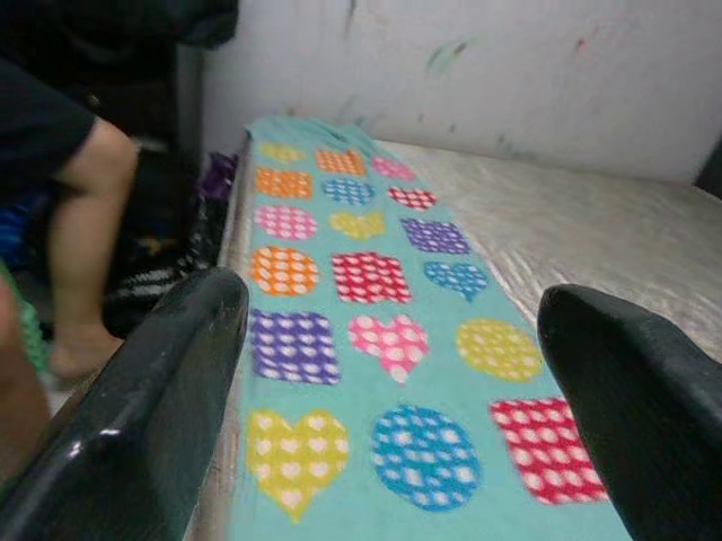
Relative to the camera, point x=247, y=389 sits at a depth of 54.2 cm.
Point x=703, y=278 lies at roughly 108.1 cm from the camera.
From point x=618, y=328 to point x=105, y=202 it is 94.9 cm.
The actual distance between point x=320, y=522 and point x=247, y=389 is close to 17.5 cm.
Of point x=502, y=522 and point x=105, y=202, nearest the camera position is point x=502, y=522.
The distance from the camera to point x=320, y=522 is 43.5 cm.
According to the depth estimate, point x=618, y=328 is 7.4 cm from the camera.
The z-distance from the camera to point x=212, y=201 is 111.2 cm.
